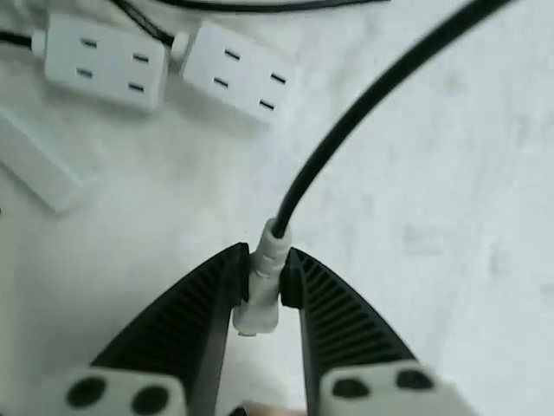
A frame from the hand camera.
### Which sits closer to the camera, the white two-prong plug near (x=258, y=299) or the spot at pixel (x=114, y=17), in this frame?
white two-prong plug near (x=258, y=299)

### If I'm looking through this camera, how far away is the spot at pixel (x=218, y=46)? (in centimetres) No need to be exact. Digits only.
17

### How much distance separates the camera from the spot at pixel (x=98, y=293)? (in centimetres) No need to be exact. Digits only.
22

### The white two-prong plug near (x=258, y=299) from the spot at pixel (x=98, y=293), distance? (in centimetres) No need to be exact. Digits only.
13

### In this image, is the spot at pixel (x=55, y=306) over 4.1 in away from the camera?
yes

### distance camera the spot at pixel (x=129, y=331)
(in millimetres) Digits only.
91

